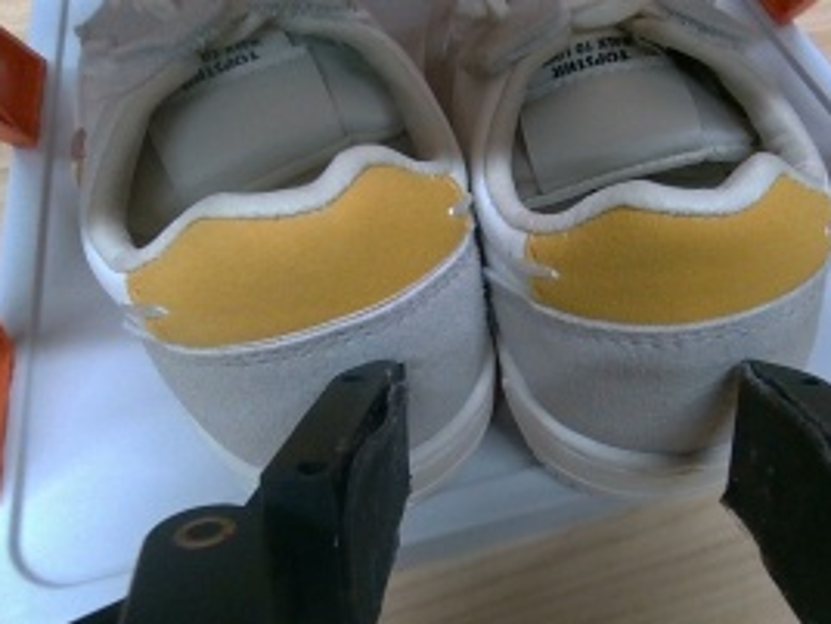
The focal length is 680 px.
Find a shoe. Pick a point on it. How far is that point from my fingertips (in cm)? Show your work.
Where the fingertips would meet: pixel (563, 417), depth ≈ 11.4 cm
Shoe: pixel (280, 240), depth ≈ 8.6 cm
Ahead = object depth - fingertip depth = 8.6 - 11.4 = -2.8 cm
Right of the fingertips ≈ -3.8 cm
Down from the fingertips ≈ -2.4 cm
Total distance = √(ahead² + right² + down²) = √((-2.8)² + (-3.8)² + (-2.4)²) = 5.3 cm
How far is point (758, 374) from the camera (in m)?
0.09
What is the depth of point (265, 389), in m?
0.10
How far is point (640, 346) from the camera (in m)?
0.10
